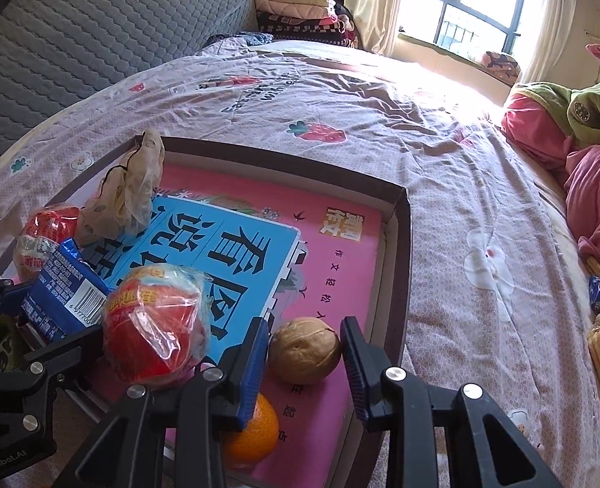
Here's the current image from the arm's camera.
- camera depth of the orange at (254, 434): 7.6cm.
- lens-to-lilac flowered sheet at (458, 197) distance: 25.5cm.
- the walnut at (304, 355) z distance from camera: 9.7cm.
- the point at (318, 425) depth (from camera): 10.2cm.
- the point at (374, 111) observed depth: 39.9cm.
